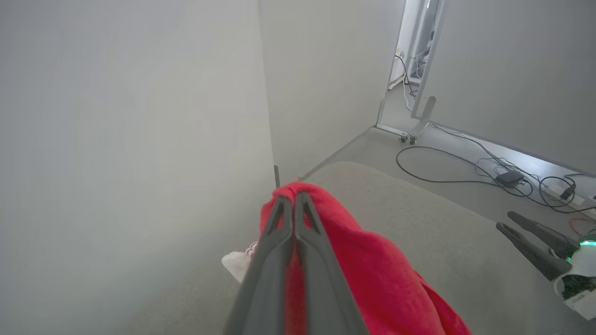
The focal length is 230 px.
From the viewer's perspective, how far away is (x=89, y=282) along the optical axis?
41.5 cm

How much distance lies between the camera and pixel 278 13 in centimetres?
58.1

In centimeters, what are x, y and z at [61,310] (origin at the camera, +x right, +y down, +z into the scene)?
(-43.6, 27.8, 38.8)

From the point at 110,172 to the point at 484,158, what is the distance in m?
1.592

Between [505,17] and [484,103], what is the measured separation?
399 mm

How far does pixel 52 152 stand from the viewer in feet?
1.022

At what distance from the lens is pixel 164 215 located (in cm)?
50.1

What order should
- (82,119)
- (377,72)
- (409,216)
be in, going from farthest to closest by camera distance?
1. (377,72)
2. (409,216)
3. (82,119)

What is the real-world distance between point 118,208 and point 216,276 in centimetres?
22.6

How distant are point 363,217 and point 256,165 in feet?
1.151

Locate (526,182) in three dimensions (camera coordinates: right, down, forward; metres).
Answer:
(1.129, 0.110, 1.085)

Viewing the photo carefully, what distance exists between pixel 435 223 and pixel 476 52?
42.55 inches

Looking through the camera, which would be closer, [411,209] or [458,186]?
[411,209]

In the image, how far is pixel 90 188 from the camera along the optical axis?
1.207ft

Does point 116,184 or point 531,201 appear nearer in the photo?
point 116,184

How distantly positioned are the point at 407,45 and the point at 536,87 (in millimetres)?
1062

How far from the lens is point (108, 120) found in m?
0.355

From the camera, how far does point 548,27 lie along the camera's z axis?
2.866 ft

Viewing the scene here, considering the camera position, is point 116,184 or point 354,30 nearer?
point 116,184

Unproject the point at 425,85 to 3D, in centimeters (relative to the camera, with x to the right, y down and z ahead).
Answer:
(74.3, -43.5, 131.6)

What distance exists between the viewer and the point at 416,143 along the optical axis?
4.461 ft

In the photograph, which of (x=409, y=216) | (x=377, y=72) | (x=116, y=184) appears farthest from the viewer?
(x=377, y=72)

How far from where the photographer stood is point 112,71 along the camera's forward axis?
1.104 ft
